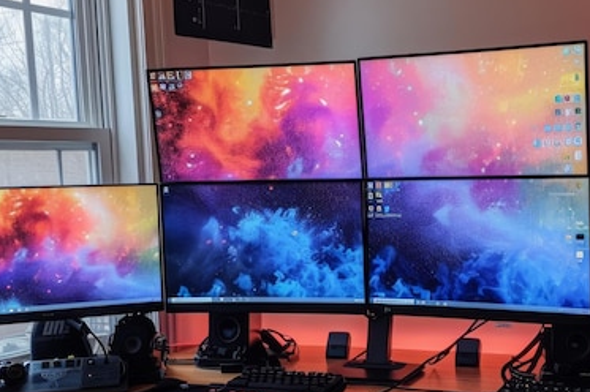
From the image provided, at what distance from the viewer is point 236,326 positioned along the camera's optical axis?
80.0 inches

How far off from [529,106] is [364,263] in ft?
1.74

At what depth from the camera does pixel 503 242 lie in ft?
5.48

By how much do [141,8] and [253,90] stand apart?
487 millimetres

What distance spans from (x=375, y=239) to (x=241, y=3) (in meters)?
0.92

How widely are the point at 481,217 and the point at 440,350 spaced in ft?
1.75

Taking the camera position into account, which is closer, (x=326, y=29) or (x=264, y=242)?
(x=264, y=242)

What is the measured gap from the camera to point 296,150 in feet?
6.52

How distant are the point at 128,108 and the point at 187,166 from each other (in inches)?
13.5

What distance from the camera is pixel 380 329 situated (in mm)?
1919

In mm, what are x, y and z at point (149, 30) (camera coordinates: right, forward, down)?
(-410, 2264, -469)

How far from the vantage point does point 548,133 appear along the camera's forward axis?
1.71 m

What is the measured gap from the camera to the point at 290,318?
2.31 metres

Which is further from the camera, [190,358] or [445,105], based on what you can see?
[190,358]

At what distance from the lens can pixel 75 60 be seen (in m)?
2.26

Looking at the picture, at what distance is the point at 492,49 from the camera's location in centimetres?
175

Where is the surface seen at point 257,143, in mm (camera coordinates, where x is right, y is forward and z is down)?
(-96, 2015, -136)

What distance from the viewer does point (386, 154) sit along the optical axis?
1.91 m

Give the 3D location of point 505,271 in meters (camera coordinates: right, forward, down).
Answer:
(0.46, 1.67, 0.17)

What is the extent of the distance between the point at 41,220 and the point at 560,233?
1.19 metres

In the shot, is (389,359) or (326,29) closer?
(389,359)
